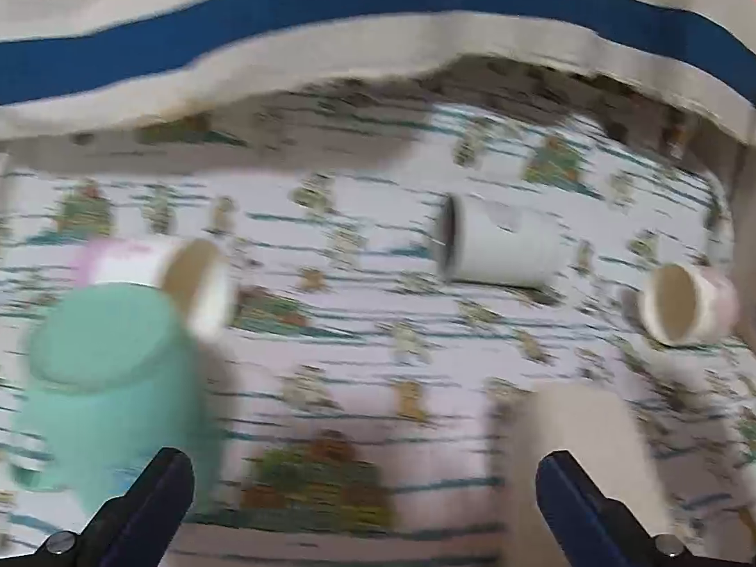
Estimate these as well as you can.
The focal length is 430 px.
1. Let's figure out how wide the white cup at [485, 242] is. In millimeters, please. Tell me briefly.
To grasp the white cup at [485, 242], the gripper must open about 73 mm.
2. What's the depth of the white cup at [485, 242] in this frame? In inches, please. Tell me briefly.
From where the picture was taken, the white cup at [485, 242] is about 13.6 in away.
